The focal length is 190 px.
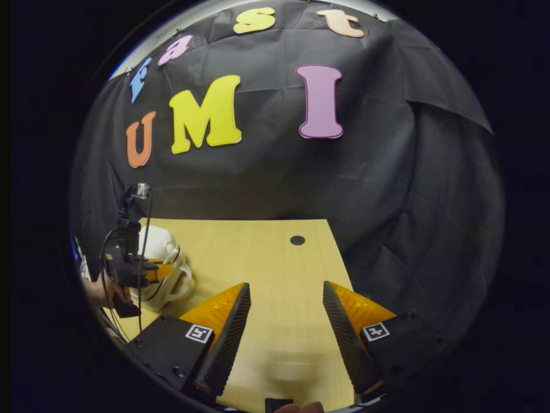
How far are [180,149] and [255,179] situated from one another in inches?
14.85

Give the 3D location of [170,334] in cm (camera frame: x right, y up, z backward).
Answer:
(-5.4, -7.0, -6.1)

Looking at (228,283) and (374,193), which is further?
(374,193)

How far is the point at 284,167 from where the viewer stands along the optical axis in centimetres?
73.6

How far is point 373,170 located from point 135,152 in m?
1.100

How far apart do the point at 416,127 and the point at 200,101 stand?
93.8 centimetres

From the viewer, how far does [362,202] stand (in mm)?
793

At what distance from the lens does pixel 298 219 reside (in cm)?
85.0

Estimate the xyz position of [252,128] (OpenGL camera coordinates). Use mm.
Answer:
(-86, 342, -670)

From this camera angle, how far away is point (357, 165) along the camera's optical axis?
0.715 meters

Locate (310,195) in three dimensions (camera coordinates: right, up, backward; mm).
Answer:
(149, 56, -789)

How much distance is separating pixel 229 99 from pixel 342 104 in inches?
17.06

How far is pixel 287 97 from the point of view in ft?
1.966

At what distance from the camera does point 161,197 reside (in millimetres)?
808

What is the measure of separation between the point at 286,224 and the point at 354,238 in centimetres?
37.5

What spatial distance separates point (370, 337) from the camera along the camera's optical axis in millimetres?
58

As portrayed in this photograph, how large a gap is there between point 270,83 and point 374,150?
517mm

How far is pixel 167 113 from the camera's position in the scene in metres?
0.641

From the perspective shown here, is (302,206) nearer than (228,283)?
No

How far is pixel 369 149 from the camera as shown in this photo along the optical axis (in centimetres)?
67.9
